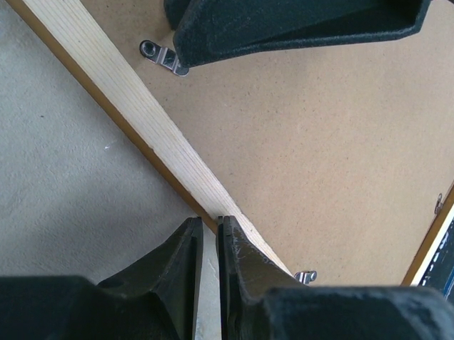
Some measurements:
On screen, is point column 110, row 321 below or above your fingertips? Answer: below
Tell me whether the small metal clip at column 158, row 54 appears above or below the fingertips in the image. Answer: above
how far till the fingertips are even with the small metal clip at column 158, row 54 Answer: 4.2 centimeters
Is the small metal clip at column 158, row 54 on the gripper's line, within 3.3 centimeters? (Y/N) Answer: N
